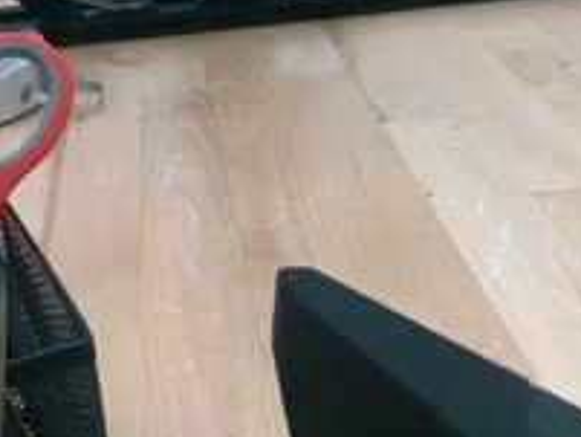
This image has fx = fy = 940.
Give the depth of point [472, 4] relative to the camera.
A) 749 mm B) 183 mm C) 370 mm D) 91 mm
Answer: A)
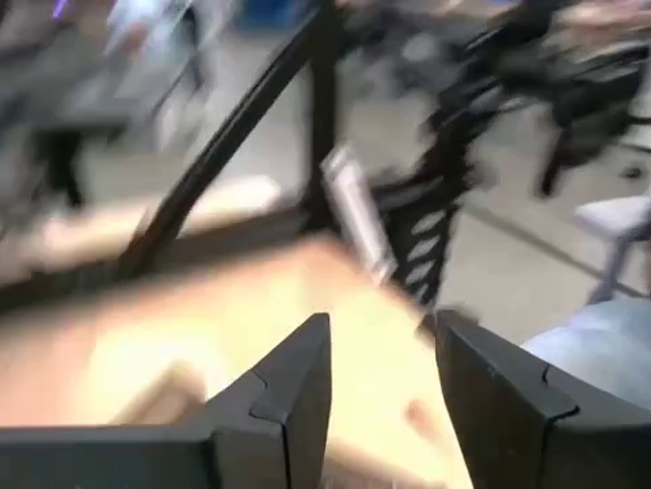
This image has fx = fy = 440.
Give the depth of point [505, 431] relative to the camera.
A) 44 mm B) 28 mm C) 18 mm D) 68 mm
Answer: D)
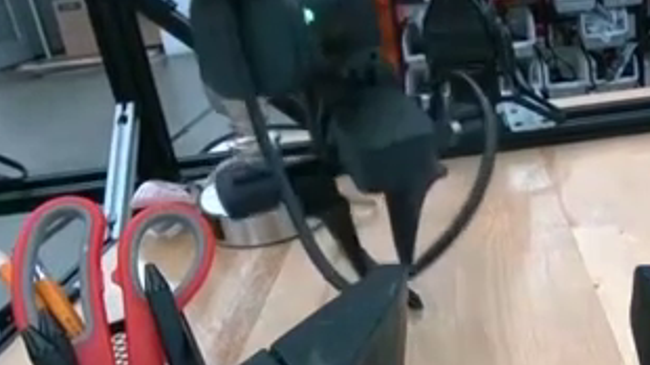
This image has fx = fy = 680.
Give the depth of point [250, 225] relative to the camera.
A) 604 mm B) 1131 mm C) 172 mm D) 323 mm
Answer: A)
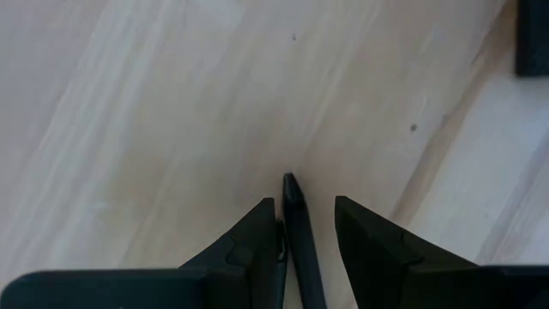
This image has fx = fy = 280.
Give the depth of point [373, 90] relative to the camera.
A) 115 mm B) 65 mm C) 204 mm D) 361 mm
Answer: A)
